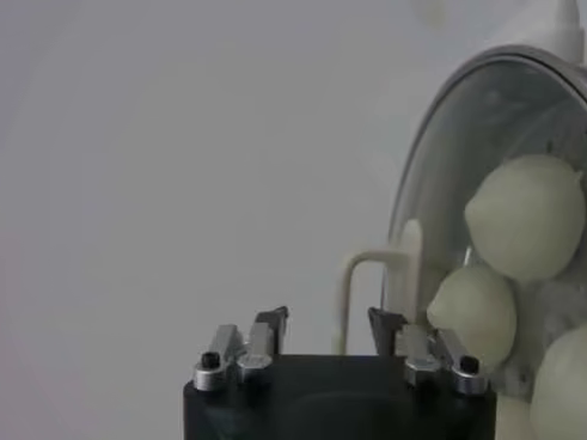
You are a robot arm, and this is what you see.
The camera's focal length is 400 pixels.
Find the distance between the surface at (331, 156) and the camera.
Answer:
55 cm
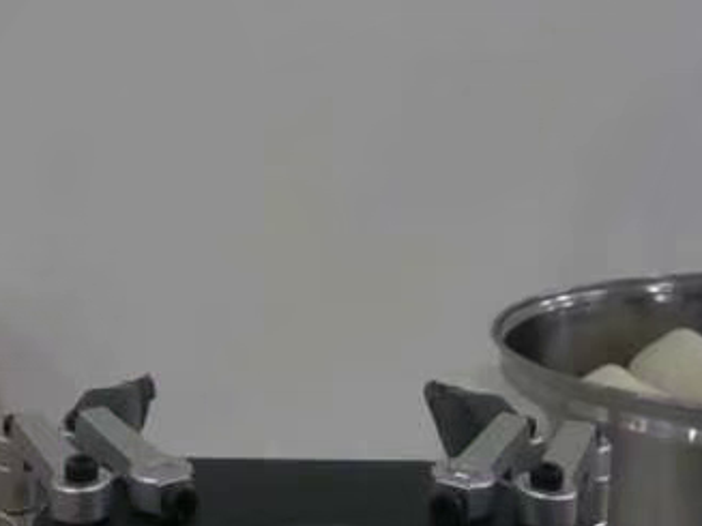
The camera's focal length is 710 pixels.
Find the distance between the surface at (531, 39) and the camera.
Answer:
72 cm
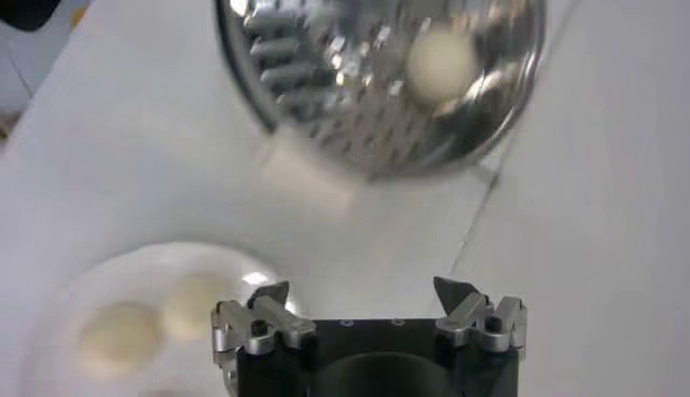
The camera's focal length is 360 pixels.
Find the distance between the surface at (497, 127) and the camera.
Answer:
32 cm
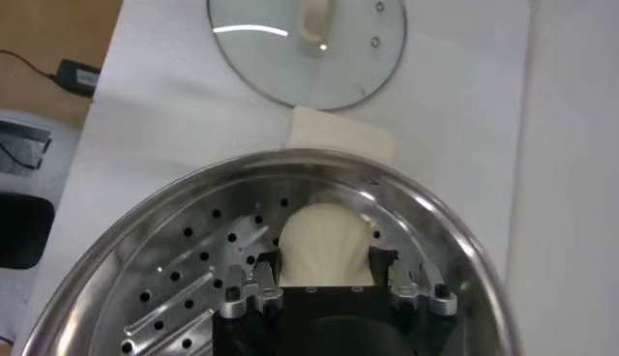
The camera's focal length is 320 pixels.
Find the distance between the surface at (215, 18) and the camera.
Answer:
41 cm
